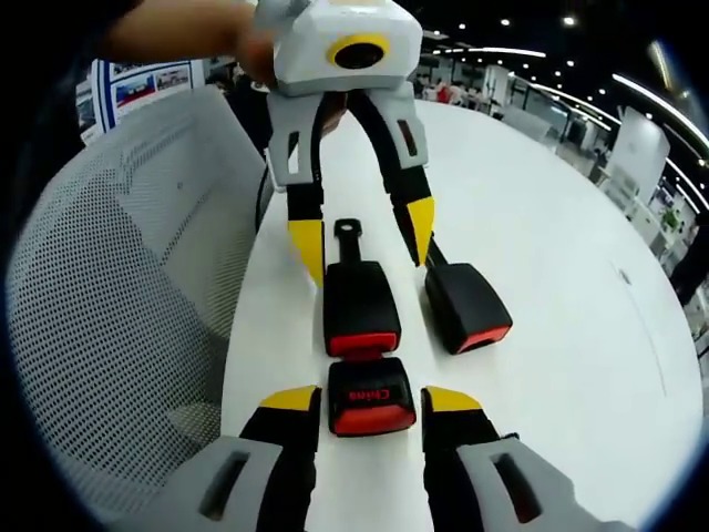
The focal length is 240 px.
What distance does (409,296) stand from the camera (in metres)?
0.20

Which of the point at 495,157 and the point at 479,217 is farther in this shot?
the point at 495,157

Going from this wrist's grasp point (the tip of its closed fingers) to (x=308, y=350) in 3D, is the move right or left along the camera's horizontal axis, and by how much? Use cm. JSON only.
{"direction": "left", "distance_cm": 4.4}

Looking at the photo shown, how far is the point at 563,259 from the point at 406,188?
11.50 inches

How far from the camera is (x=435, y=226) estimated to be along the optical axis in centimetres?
27.2

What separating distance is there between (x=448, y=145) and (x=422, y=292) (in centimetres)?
48.3

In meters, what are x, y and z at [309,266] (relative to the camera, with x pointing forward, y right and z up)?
(0.153, -0.034, 0.005)

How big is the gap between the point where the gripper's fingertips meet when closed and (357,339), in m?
0.03

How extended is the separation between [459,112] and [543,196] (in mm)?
1020

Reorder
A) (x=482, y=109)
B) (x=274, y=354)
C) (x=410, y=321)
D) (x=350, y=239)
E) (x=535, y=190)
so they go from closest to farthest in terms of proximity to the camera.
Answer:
(x=274, y=354) < (x=410, y=321) < (x=350, y=239) < (x=535, y=190) < (x=482, y=109)

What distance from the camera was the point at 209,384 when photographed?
0.15m

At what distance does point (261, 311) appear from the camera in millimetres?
188

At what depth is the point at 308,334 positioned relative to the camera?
0.18 m

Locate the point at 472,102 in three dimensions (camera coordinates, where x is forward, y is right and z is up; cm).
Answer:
(357.2, 234.0, 362.4)

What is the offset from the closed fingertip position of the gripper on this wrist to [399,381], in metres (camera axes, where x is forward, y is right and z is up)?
(0.005, 0.019, -0.003)

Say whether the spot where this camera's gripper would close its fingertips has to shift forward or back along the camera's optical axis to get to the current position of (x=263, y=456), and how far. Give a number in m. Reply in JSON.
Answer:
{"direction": "back", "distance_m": 0.075}

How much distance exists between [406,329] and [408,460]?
103 mm

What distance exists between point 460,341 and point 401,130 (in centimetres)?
15.1

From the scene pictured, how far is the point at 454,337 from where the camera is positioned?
0.16 meters

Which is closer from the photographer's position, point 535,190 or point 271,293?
point 271,293

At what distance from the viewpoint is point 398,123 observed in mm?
133

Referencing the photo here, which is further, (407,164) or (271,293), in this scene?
(271,293)

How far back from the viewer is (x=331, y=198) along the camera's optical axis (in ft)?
0.99

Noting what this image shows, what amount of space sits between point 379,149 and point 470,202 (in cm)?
23.2

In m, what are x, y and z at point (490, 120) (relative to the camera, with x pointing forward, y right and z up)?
(1.066, 0.797, 0.955)

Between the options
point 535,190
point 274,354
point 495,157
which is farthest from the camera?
point 495,157

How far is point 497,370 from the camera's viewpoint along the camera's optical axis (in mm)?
159
